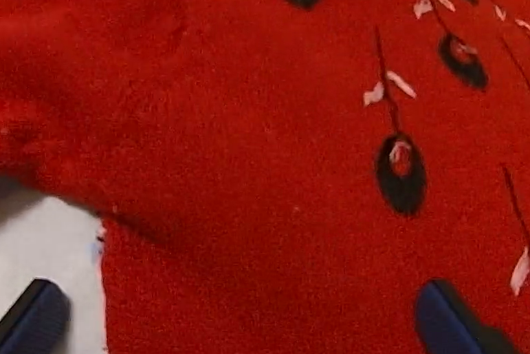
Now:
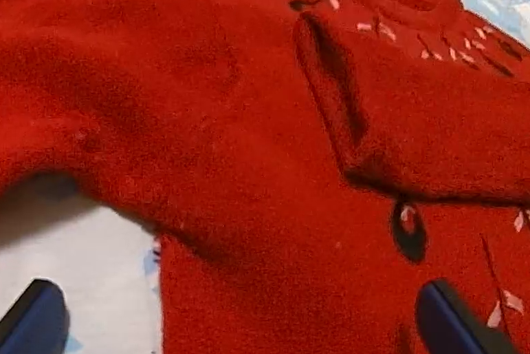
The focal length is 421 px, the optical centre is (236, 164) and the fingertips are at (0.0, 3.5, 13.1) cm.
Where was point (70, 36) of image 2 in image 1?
[10, 25]
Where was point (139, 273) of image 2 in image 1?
[87, 264]
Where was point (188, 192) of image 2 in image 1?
[132, 168]
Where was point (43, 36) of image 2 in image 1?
out of view
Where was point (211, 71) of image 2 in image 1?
[155, 27]
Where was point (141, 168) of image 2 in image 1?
[80, 150]
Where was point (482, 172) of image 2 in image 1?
[496, 88]
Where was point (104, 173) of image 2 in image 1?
[41, 164]
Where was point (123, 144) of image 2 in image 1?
[62, 128]
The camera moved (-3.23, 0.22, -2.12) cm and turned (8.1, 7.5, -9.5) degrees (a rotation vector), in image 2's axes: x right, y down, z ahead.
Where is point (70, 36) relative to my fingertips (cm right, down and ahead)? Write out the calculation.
Same point in image 1: (10, 25)
Lens distortion: too large to triangulate
Estimated depth ≈ 16.1 cm
Right of the camera ≈ -6.9 cm
Down from the camera ≈ -5.3 cm
Offset = (right, down, depth) - fingertips = (-6.9, -5.3, 16.1) - (0.0, 3.5, 13.1) = (-6.9, -8.8, 3.0) cm
Between the fingers? no
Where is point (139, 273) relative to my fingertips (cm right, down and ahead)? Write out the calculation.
Same point in image 1: (87, 264)
Lens distortion: large, but it mostly cancels out here
With the camera's turn undone = (87, 264) rotated by (-8.1, -7.5, 9.5) degrees = (-8, 304)
Shift in x = -8 - 139 = -147 px
Pixels from centre = -8 - 236 = -244 px
Depth = (focal length × move right - pixels from centre × move ahead) / shift = (421 × (-3.23) - (-244) × (-2.12)) / (-147) = (-1359.83 - 517.28) / (-147) = -1877.11 / (-147) = 12.8 cm
Right of the camera = (x - centre x) × depth / focal length = (139 - 236) × 12.8 / 421 = -2.9 cm
Down from the camera = (y - centre y) × depth / focal length = (273 - 164) × 12.8 / 421 = 3.3 cm
Offset = (right, down, depth) - fingertips = (-2.9, 3.3, 12.8) - (0.0, 3.5, 13.1) = (-2.9, -0.2, -0.3) cm
Between the fingers? maybe
